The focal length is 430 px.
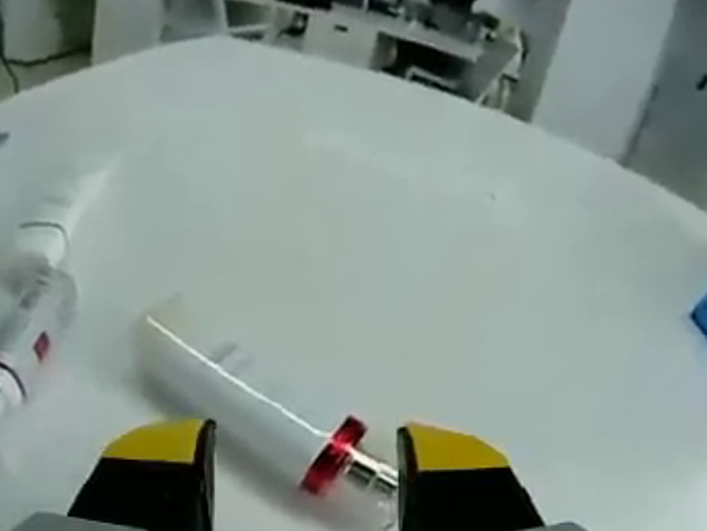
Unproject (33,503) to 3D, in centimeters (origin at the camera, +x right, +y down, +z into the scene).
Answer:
(-14.7, 12.0, 14.1)

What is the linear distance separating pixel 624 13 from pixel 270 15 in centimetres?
230.2

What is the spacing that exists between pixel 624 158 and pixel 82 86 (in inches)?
134.21

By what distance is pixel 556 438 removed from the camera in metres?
0.265

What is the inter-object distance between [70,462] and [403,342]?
0.749 ft

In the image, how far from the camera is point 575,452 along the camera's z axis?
257 mm

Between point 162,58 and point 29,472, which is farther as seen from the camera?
point 162,58

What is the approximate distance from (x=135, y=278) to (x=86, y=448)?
0.135m

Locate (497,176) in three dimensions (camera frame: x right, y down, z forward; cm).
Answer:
(22.6, -13.3, 63.6)

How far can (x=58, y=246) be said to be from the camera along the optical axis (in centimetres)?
24.8

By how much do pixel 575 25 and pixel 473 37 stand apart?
1.067 meters

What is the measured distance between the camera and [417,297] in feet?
1.153

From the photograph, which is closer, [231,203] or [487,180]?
[231,203]

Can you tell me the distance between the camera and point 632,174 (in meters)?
0.995

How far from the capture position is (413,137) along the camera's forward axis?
0.668 metres

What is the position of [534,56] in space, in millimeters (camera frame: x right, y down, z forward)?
(1290, -1405, 2555)

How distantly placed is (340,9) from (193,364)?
287.1cm

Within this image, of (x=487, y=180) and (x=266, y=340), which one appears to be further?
(x=487, y=180)

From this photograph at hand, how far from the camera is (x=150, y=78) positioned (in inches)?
24.59

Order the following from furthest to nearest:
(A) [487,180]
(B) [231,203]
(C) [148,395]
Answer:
1. (A) [487,180]
2. (B) [231,203]
3. (C) [148,395]

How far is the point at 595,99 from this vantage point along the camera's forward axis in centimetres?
236.5

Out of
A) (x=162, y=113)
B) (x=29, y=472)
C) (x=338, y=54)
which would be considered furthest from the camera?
(x=338, y=54)

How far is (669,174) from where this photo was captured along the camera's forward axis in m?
2.570
